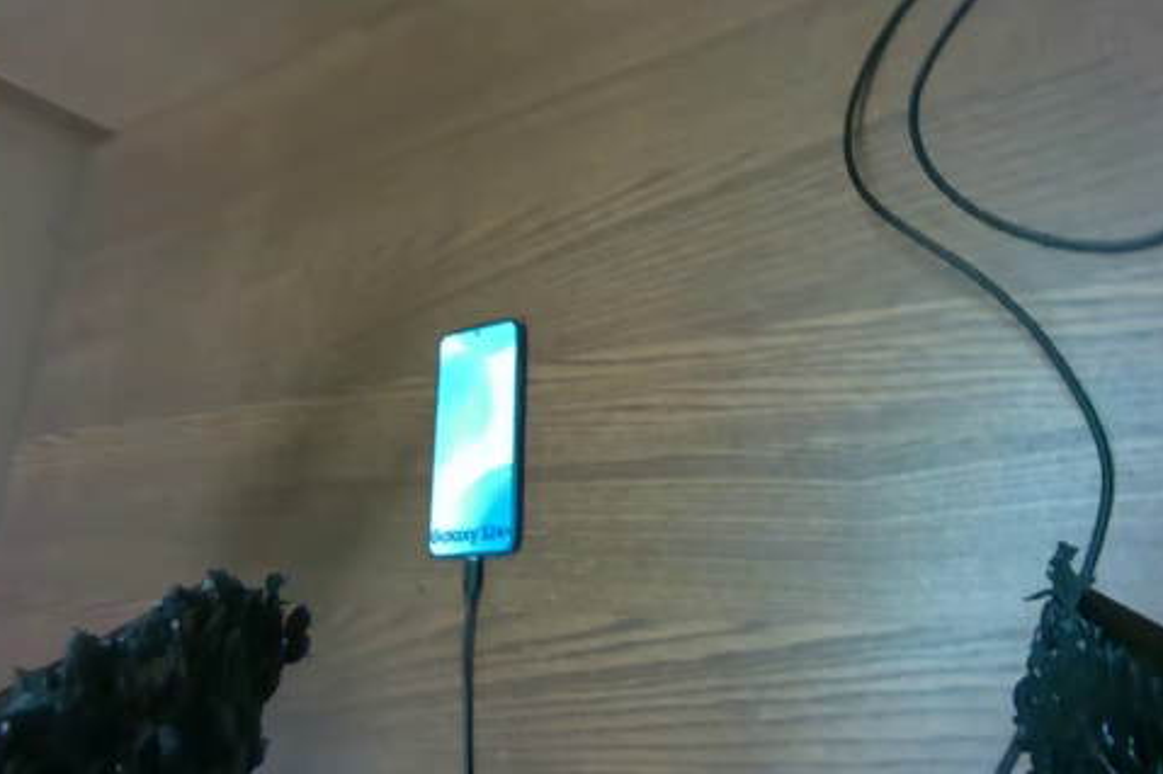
how long is the thing, the phone at 481,377

~6.2 in.

Find the depth of the phone at 481,377.

~21.7 in.

